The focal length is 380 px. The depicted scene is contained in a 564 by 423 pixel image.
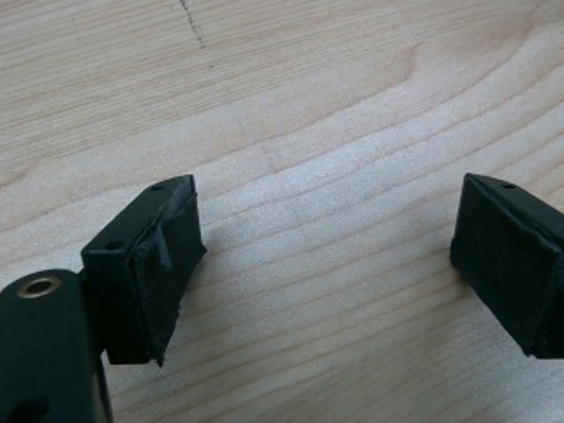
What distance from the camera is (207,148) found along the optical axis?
0.120 meters

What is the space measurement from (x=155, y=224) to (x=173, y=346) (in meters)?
0.038

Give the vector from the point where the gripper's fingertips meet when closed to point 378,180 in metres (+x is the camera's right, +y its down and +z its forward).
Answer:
(0.018, -0.005, 0.007)

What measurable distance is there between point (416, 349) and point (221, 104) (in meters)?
0.094

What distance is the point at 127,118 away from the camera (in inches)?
4.98

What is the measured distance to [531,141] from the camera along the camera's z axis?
117 millimetres

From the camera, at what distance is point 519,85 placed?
0.127 m

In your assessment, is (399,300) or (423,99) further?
(423,99)

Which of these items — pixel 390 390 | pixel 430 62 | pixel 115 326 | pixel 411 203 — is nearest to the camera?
pixel 115 326

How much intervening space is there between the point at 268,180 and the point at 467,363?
0.072 meters

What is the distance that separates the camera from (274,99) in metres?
0.128

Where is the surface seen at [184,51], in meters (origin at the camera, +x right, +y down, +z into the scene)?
(-0.035, -0.057, 0.138)

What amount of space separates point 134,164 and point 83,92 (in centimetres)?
3.6

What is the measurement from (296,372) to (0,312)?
0.062m

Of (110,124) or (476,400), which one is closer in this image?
(476,400)

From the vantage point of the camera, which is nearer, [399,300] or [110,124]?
[399,300]

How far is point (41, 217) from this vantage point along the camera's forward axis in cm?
11.3

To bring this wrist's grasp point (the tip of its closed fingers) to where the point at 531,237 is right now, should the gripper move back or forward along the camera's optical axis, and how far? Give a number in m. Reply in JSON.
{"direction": "back", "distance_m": 0.040}

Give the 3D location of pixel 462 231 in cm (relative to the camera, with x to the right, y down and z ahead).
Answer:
(4.3, 0.5, 8.8)

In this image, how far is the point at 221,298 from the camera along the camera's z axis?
0.101 m

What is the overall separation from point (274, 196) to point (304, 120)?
29 mm

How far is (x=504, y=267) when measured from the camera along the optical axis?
75mm

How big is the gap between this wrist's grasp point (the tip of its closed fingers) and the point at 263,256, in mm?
23

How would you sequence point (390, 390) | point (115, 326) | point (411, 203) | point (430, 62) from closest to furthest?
point (115, 326)
point (390, 390)
point (411, 203)
point (430, 62)

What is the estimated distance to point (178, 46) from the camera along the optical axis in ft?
0.457

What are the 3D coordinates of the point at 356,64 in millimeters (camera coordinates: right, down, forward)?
(26, -52, 133)

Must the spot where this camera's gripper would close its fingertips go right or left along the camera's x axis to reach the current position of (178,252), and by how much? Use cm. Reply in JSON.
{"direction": "left", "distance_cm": 3.3}
